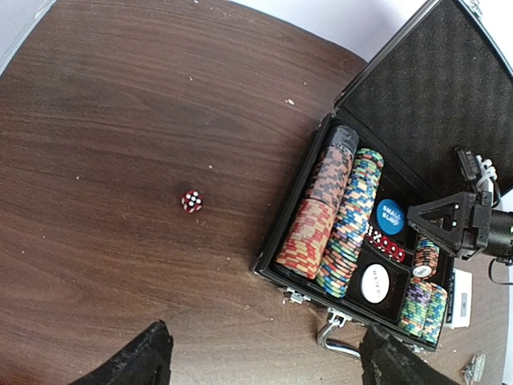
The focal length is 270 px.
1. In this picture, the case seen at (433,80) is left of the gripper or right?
right
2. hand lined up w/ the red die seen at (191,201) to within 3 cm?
No
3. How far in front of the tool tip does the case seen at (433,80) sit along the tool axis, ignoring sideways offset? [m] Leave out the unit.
0.227
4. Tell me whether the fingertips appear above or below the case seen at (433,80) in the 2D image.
Below
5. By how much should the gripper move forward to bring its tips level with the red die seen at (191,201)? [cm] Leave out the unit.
14.9
